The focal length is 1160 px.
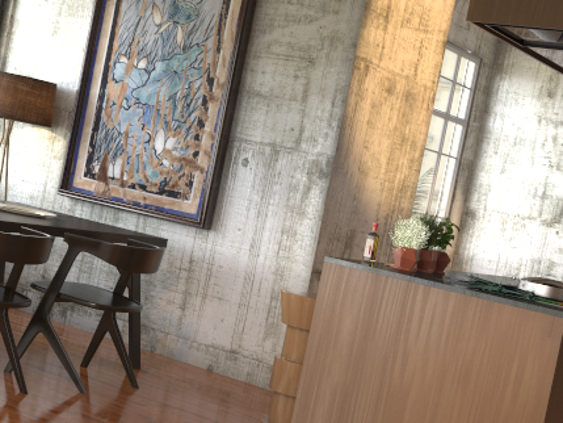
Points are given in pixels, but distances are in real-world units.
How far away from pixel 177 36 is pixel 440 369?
5034 millimetres

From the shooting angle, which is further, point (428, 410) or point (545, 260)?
point (545, 260)

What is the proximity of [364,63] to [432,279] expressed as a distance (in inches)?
142

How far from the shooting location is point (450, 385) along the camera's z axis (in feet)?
17.9

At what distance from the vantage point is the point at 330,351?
5.79 m

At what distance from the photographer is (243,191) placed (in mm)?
9306

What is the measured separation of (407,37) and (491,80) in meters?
11.1

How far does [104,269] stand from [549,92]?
38.4ft

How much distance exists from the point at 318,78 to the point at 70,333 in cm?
300

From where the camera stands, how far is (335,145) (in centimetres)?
891

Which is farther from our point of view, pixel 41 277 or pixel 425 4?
pixel 41 277

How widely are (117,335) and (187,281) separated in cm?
145

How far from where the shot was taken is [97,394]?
7.50 m

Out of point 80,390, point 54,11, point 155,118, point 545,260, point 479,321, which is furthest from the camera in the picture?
point 545,260

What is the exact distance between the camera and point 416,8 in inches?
377

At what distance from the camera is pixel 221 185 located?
9.42 m

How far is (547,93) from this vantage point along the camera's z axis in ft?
64.7

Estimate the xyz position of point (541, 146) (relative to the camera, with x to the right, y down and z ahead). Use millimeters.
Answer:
(4316, -1082, 19707)

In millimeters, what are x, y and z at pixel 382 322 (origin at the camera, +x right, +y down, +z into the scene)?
(485, 536, 5657)

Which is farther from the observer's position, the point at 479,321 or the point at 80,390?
the point at 80,390

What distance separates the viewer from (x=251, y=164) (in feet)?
30.5

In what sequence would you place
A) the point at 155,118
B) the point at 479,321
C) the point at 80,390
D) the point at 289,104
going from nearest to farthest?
1. the point at 479,321
2. the point at 80,390
3. the point at 289,104
4. the point at 155,118

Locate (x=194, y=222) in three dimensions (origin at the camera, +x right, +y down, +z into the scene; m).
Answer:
(-0.70, 0.09, 9.36)
